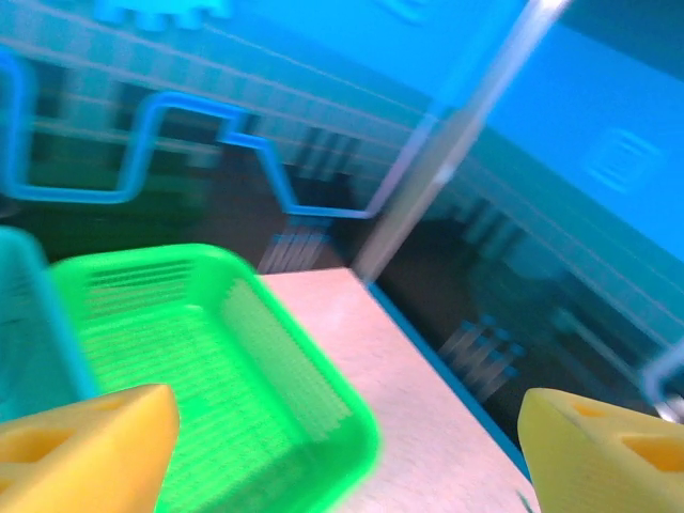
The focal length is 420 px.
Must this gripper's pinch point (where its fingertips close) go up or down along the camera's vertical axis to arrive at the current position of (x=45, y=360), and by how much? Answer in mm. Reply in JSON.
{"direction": "down", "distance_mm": 62}

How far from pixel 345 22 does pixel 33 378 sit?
0.521 metres

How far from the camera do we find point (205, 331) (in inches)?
23.43

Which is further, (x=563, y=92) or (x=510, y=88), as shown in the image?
(x=510, y=88)

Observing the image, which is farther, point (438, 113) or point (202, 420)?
point (438, 113)

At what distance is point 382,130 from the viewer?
0.698m

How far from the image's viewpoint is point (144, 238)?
22.12 inches

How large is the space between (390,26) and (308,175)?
244 mm

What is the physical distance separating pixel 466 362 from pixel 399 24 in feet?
1.995

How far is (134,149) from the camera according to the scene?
1.539 ft

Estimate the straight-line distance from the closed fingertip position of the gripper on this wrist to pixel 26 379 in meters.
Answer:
0.436

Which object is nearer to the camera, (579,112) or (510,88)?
(579,112)

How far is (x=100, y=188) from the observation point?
478 mm

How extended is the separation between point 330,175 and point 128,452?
0.647 m

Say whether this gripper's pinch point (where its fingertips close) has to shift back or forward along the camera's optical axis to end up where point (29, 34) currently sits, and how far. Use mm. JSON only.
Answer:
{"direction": "forward", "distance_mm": 257}

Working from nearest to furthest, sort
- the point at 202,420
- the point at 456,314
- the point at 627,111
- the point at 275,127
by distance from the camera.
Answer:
the point at 202,420
the point at 275,127
the point at 627,111
the point at 456,314

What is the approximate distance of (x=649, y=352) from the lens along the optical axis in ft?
2.020

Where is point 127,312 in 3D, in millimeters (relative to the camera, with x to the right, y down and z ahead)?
(-279, 74, 539)

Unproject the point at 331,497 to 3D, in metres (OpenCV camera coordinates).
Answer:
(-0.010, 0.230, 0.392)

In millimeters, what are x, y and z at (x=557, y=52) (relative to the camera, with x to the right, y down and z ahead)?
(357, -336, 682)

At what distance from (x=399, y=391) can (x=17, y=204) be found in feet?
1.929

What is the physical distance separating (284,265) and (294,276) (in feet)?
0.117

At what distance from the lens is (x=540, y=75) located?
27.62 inches

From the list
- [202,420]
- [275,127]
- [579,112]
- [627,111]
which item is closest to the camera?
[202,420]

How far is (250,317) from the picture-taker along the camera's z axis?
58.2 centimetres

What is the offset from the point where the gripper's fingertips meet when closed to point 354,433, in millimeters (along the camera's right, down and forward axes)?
(13, 174, 394)

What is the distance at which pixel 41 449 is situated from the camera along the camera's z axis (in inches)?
2.84
